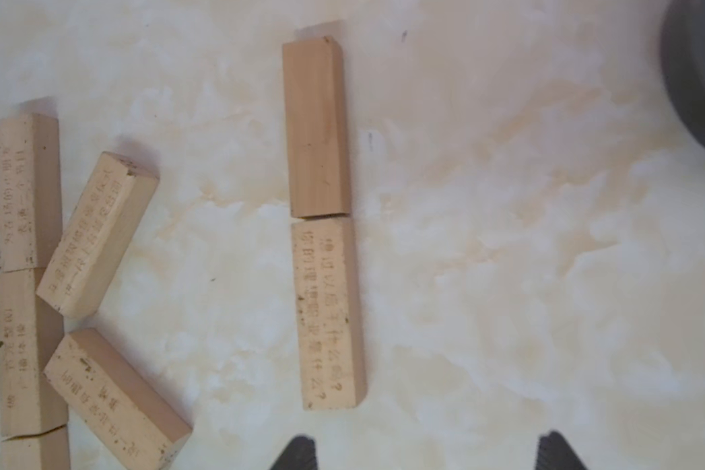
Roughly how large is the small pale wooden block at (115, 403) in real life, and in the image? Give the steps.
True size ≈ 7.7 cm
Edge pixels: (60, 345), (171, 461)
Apparent size = √((171 - 60)² + (461 - 345)²) = 161 px
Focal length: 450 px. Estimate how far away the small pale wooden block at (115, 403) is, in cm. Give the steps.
Distance from the camera = focal length · true size / apparent size = 450 · 7.7 / 161 = 21.5 cm
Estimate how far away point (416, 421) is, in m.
0.198
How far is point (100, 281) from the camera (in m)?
0.228
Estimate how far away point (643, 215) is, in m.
0.185
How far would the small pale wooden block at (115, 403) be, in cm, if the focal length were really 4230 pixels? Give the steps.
Distance from the camera = focal length · true size / apparent size = 4230 · 7.7 / 161 = 202.3 cm
